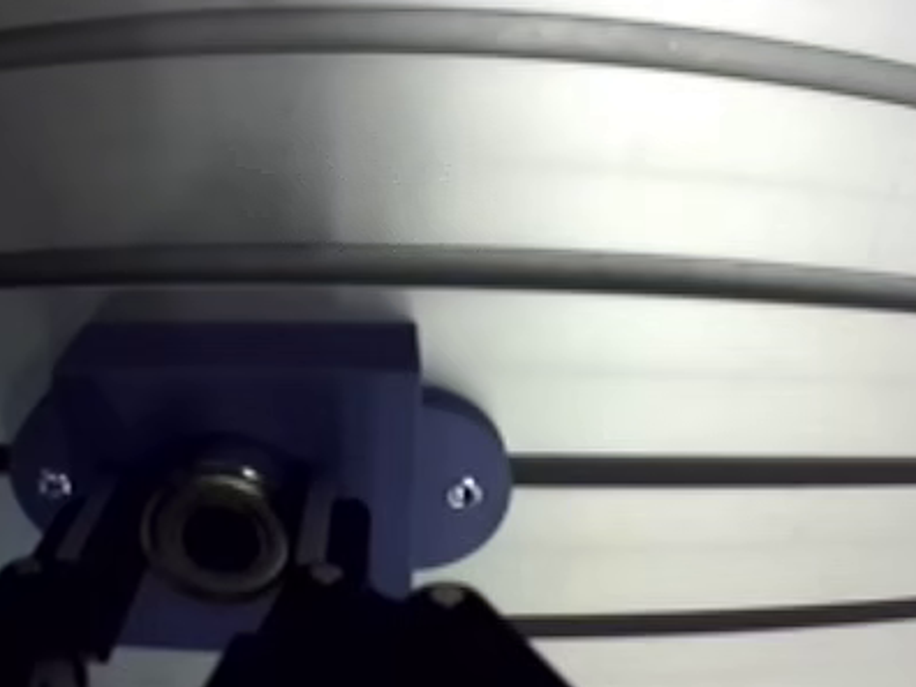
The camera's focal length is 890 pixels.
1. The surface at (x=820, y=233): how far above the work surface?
approx. 0.0 centimeters
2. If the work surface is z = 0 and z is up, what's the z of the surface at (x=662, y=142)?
approx. 0.0 centimeters
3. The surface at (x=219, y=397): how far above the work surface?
approx. 2.4 centimeters
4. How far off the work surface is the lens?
approx. 17.9 centimeters
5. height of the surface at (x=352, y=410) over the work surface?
approx. 2.3 centimeters
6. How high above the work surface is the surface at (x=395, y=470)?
approx. 2.3 centimeters
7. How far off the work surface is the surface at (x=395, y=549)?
approx. 2.4 centimeters
